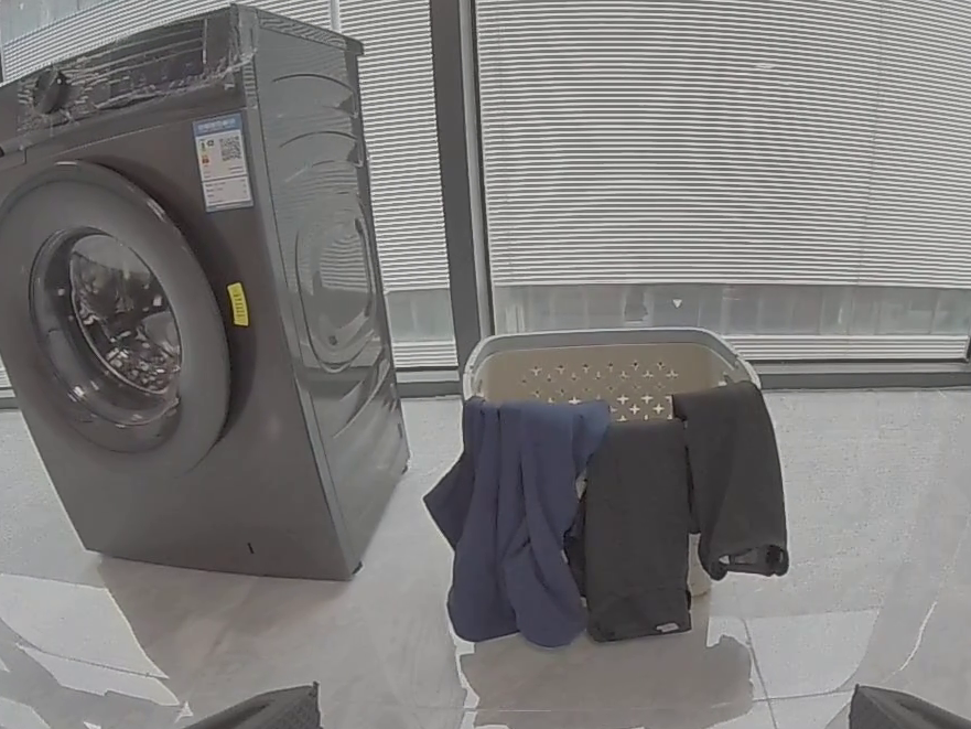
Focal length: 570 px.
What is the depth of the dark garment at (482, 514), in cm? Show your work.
Physical size: about 17.7 cm
Opposite edges: (427, 508), (568, 525)
Apparent size = sqrt((568 - 427)^2 + (525 - 508)^2) = 142 px
Distance from the camera = focal length * physical size / apparent size = 570 * 17.7 / 142 = 71.0 cm
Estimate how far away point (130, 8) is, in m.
1.06
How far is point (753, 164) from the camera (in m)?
1.31
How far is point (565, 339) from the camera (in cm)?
89.0
